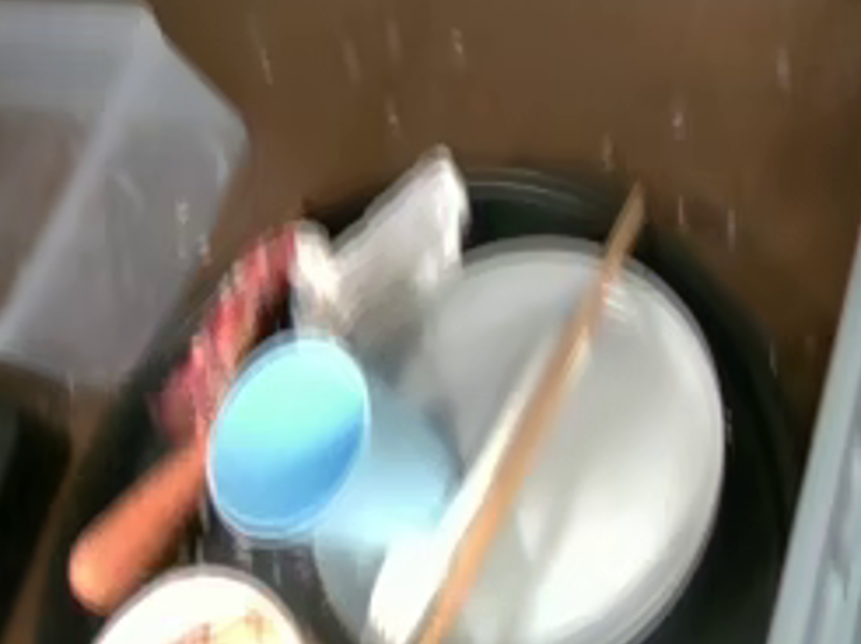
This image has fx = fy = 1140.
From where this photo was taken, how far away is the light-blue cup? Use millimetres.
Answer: 427
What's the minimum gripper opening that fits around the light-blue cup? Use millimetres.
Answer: 96
